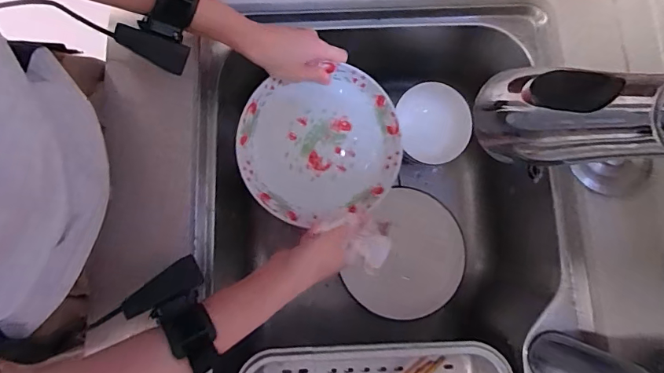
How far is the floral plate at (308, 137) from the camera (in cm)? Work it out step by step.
Edges: (235, 146), (402, 146)
Physical size ~ 19.7 cm
Size in pixels = 402 - 235 = 167 px
Focal length ~ 440 px
Depth = focal length * physical size / size in pixels = 440 * 19.7 / 167 = 51.9 cm
